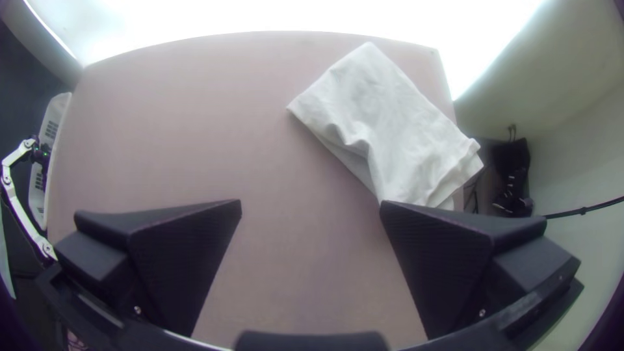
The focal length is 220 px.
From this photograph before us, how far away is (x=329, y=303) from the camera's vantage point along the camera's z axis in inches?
11.44

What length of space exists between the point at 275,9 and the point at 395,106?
41.2cm

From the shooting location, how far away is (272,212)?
337 millimetres

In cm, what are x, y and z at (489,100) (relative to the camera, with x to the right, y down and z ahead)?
(80.4, -22.2, 76.5)

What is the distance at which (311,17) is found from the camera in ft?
1.611

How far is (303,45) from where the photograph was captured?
1.424 ft

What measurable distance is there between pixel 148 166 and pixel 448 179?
21.00 inches

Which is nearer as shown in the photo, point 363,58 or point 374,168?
point 374,168

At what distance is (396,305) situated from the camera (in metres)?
0.283

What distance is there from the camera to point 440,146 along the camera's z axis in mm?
298

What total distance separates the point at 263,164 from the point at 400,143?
0.717 ft

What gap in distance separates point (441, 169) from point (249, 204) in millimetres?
298

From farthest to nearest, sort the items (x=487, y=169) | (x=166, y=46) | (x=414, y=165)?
(x=487, y=169), (x=166, y=46), (x=414, y=165)

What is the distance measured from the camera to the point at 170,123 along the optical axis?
1.273ft

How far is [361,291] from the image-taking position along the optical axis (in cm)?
29.5

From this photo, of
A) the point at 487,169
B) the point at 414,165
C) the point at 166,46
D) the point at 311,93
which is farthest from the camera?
the point at 487,169

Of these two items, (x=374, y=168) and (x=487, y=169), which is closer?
(x=374, y=168)

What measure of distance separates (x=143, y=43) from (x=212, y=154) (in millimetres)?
659

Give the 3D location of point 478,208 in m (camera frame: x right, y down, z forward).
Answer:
(1.069, 0.386, 1.107)

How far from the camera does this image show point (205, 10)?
50.2 cm

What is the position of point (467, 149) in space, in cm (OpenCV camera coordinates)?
(23.2, 0.0, 27.8)

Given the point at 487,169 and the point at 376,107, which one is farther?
the point at 487,169

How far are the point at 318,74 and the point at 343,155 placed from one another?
0.168 meters
